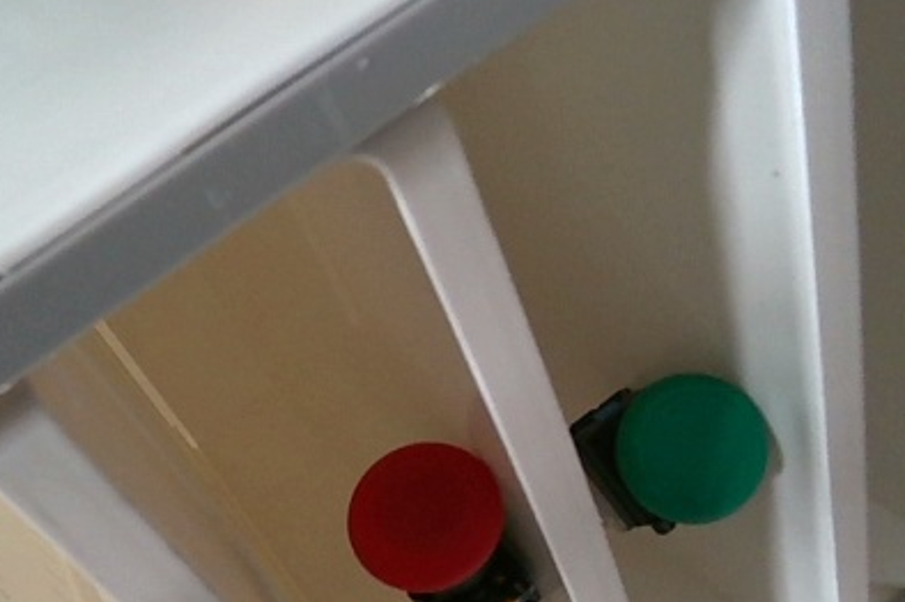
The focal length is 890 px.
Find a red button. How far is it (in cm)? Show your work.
Pixel: (426, 513)
Edges: (347, 518), (504, 518)
Apparent size = 504 - 347 = 157 px
Actual size ≈ 3.8 cm
Distance from the camera = focal length * actual size / apparent size = 890 * 3.8 / 157 = 21.5 cm
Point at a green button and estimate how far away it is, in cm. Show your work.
Pixel: (690, 437)
Edges: (616, 449), (768, 449)
Apparent size = 768 - 616 = 152 px
Actual size ≈ 3.8 cm
Distance from the camera = focal length * actual size / apparent size = 890 * 3.8 / 152 = 22.2 cm
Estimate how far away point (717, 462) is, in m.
0.227
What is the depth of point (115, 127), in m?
0.109
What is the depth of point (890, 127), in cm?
21.2
